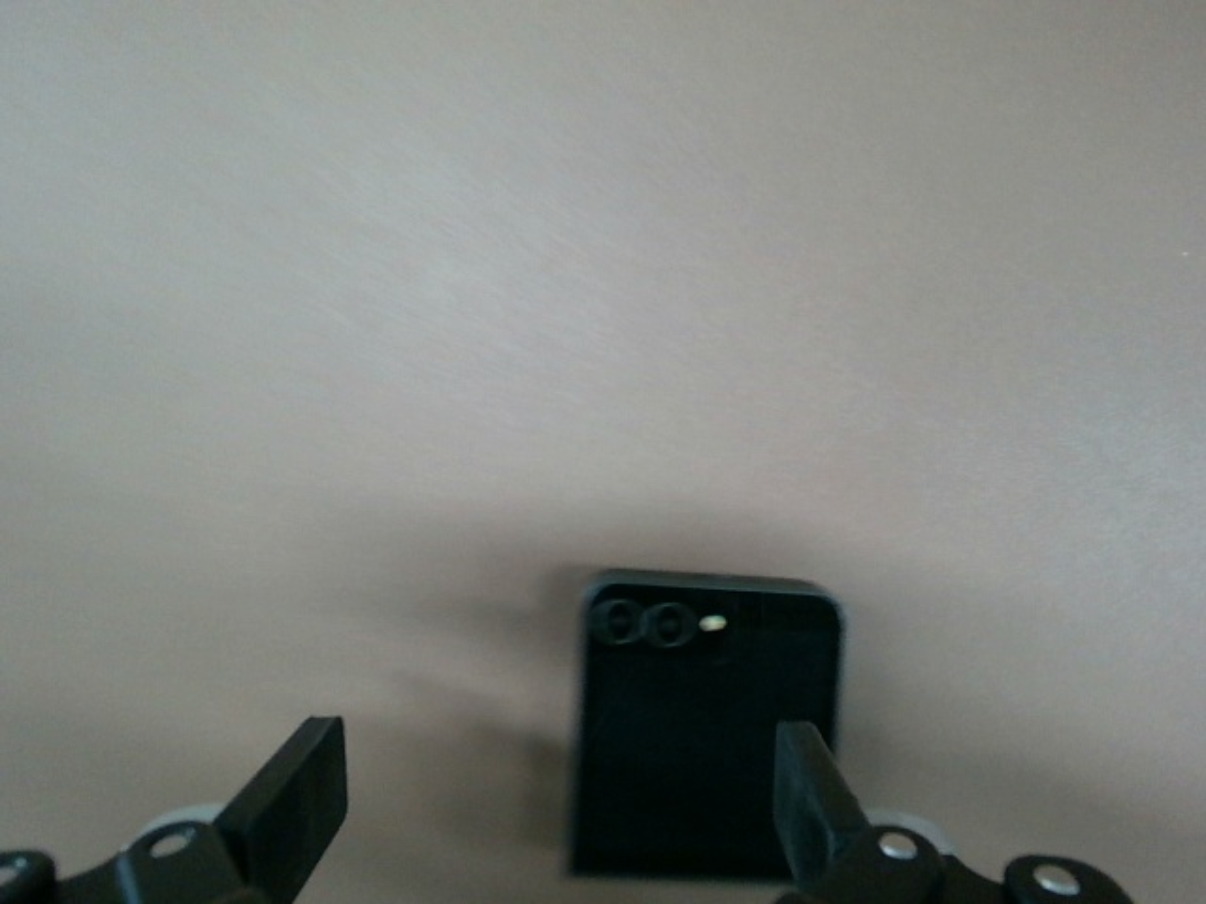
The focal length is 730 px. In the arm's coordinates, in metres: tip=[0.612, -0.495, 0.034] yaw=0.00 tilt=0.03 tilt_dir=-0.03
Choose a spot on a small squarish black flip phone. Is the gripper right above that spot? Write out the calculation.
Small squarish black flip phone: at (701, 737)
Where the gripper would land: (568, 667)
Gap right in the picture ≈ 0.033 m
Gap up in the picture ≈ -0.008 m
Picture right, in the arm's axes = (cos(yaw), sin(yaw)) = (cos(0.00), sin(0.00)) = (1.000, 0.000)
Picture up, in the arm's axes = (-sin(yaw), cos(yaw)) = (0.000, 1.000)
Move = gap right × picture right + gap up × picture up = 0.033 × (1.000, 0.000) + (-0.008) × (0.000, 1.000) = (0.033, -0.008) m
Goal = tip + move = (0.612, -0.495) + (0.033, -0.008) = (0.645, -0.503) m
Distance to move = √(0.033² + (-0.008)²) = 0.034 m
Lined up (within 0.02 m)? 0.034 ≥ 0.02, so no
